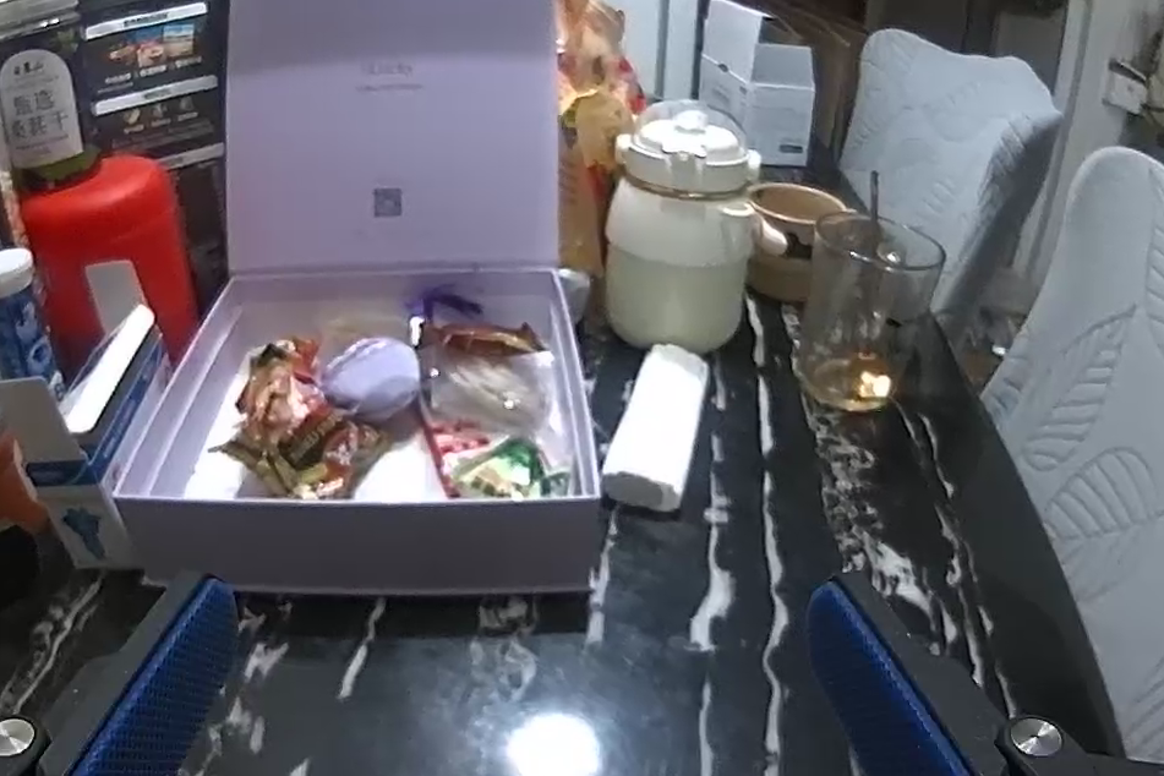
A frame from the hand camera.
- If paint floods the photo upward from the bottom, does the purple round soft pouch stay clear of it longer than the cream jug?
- no
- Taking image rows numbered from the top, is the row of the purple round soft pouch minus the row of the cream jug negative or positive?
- positive
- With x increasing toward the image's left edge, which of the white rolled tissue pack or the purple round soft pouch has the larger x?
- the purple round soft pouch
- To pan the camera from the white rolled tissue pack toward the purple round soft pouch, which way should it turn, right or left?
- left
